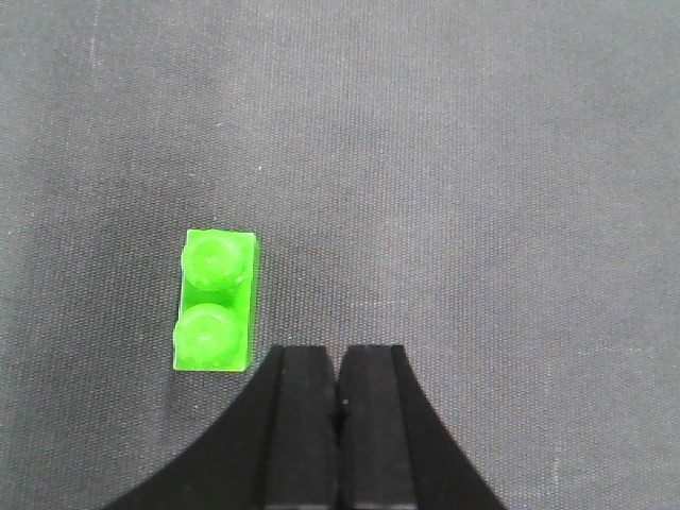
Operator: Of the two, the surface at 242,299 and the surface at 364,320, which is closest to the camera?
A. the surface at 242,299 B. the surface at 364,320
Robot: A.
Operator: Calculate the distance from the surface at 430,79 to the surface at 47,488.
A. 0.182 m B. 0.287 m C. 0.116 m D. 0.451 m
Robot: B.
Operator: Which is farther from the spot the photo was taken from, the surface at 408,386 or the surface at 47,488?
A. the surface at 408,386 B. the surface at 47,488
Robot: B.
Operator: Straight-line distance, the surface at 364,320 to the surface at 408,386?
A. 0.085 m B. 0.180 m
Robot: B.
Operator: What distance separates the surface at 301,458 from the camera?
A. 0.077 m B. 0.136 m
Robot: A.
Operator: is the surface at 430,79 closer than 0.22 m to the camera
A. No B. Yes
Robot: A.
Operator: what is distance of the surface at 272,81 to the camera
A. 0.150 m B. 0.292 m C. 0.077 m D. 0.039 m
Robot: B.
